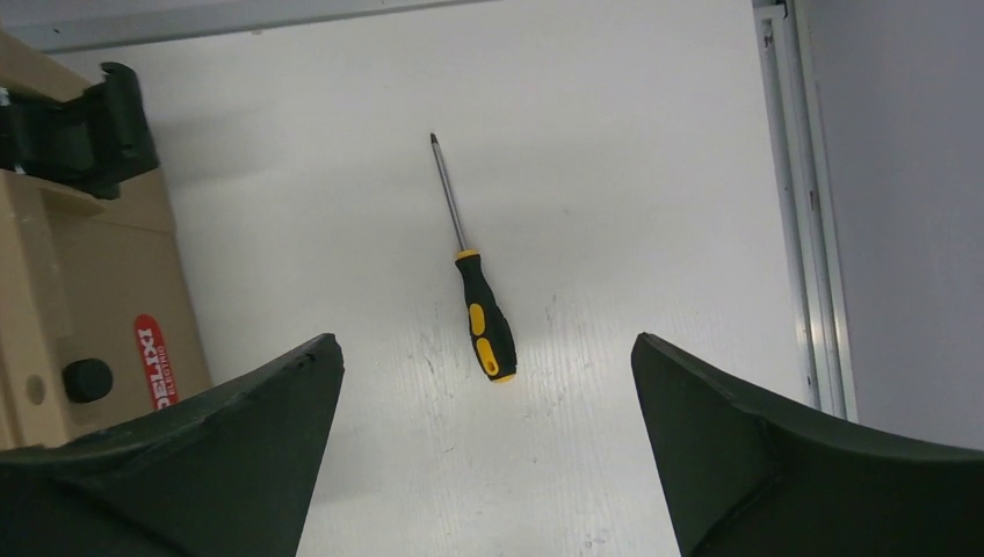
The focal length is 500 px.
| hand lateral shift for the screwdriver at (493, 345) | 0.001 meters to the right |
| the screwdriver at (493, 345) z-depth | 0.365 meters |
